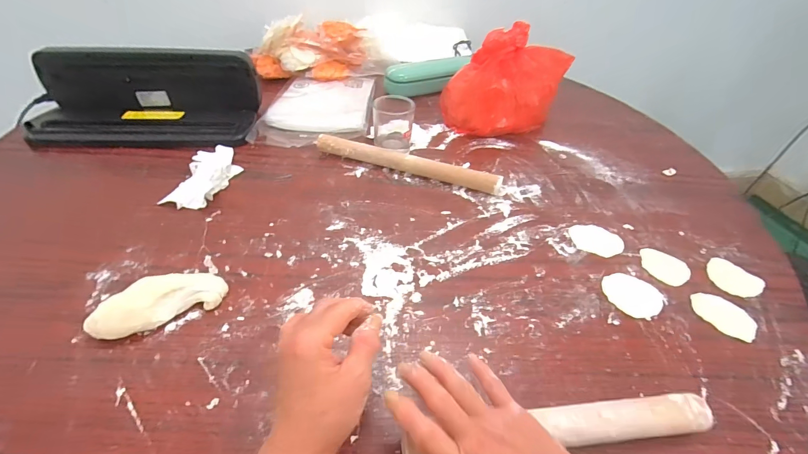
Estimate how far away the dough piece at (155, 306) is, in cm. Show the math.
Opposite edges: (82, 327), (224, 279)
True span ≈ 14.5 cm
Span in pixels = sqrt((224 - 82)^2 + (327 - 279)^2) = 150 px
Focal length ≈ 360 px
Distance = focal length * true span / span in pixels = 360 * 14.5 / 150 = 34.8 cm
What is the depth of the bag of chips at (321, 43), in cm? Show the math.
Opposite edges: (251, 58), (392, 61)
True span ≈ 31.0 cm
Span in pixels = sqrt((392 - 251)^2 + (61 - 58)^2) = 141 px
Distance = focal length * true span / span in pixels = 360 * 31.0 / 141 = 79.1 cm
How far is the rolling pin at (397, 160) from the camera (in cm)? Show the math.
Opposite edges: (316, 140), (502, 186)
True span ≈ 29.2 cm
Span in pixels = sqrt((502 - 316)^2 + (186 - 140)^2) = 192 px
Distance = focal length * true span / span in pixels = 360 * 29.2 / 192 = 54.8 cm
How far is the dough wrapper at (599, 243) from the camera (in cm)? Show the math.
Opposite edges: (567, 231), (624, 249)
True span ≈ 7.8 cm
Span in pixels = sqrt((624 - 567)^2 + (249 - 231)^2) = 60 px
Distance = focal length * true span / span in pixels = 360 * 7.8 / 60 = 46.8 cm
